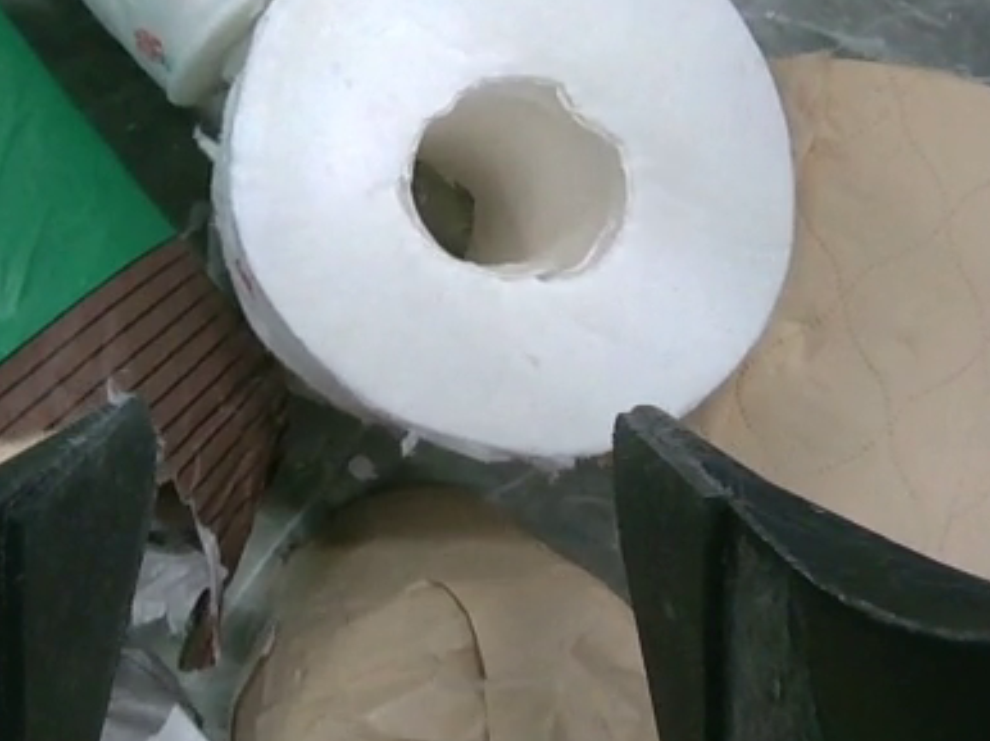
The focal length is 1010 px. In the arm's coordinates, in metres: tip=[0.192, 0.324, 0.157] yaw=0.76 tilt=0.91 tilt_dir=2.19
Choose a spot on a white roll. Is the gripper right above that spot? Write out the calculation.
White roll: pixel (532, 49)
Going straight down, the gripper lands at: (375, 397)
Gap right in the picture ≈ 0.030 m
Gap up in the picture ≈ 0.065 m
Picture right, in the arm's axes = (cos(yaw), sin(yaw)) = (cos(0.76), sin(0.76)) = (0.725, 0.689)
Picture up, in the arm's axes = (-sin(yaw), cos(yaw)) = (-0.689, 0.725)
Move = gap right × picture right + gap up × picture up = 0.030 × (0.725, 0.689) + 0.065 × (-0.689, 0.725) = (-0.023, 0.068) m
Goal = tip + move = (0.192, 0.324) + (-0.023, 0.068) = (0.169, 0.392) m
Length of the move = √((-0.023)² + 0.068²) = 0.072 m
Lined up (within 0.02 m)? 0.072 ≥ 0.02, so no
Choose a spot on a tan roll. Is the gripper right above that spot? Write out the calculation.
Tan roll: pixel (444, 665)
Going straight down, the gripper lands at: (375, 397)
Gap right in the picture ≈ 0.013 m
Gap up in the picture ≈ -0.048 m
Picture right, in the arm's axes = (cos(yaw), sin(yaw)) = (cos(0.76), sin(0.76)) = (0.725, 0.689)
Picture up, in the arm's axes = (-sin(yaw), cos(yaw)) = (-0.689, 0.725)
Move = gap right × picture right + gap up × picture up = 0.013 × (0.725, 0.689) + (-0.048) × (-0.689, 0.725) = (0.042, -0.026) m
Goal = tip + move = (0.192, 0.324) + (0.042, -0.026) = (0.234, 0.298) m
Length of the move = √(0.042² + (-0.026)²) = 0.049 m
Lined up (within 0.02 m)? 0.049 ≥ 0.02, so no
